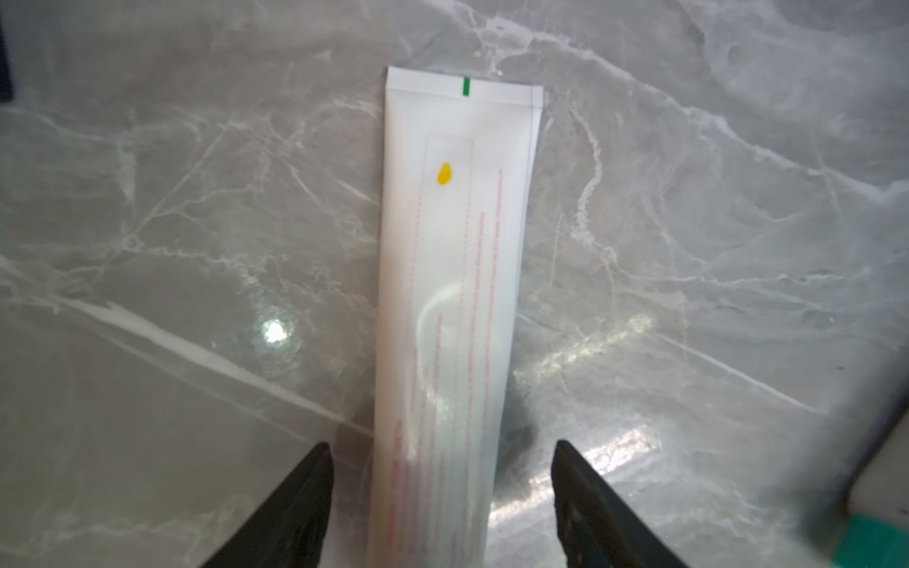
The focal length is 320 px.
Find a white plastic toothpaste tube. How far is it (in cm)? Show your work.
Location: (462, 127)
Opposite edges: (377, 317), (512, 334)
Apparent size = √((512 − 377)² + (334 − 317)²) = 136 px
Physical size ≈ 4.2 cm
Distance from the camera = focal length × physical size ÷ apparent size = 320 × 4.2 ÷ 136 = 9.9 cm
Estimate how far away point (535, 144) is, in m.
0.103
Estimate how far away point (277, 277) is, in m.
0.100
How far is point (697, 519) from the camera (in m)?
0.110
